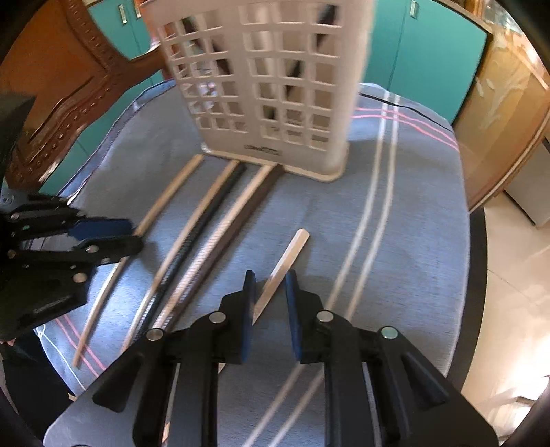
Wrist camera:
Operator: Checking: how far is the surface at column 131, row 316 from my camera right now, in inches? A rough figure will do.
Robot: 5 in from the camera.
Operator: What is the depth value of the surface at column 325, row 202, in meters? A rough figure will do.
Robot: Approximately 0.15 m.
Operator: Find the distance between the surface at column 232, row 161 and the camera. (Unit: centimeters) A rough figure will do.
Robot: Depth: 17 cm.
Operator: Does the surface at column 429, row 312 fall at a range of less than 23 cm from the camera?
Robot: yes
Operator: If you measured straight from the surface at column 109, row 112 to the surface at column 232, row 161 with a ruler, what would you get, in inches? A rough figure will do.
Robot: The distance is about 7 in.
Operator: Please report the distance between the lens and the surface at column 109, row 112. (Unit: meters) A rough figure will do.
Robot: It's roughly 0.18 m from the lens.
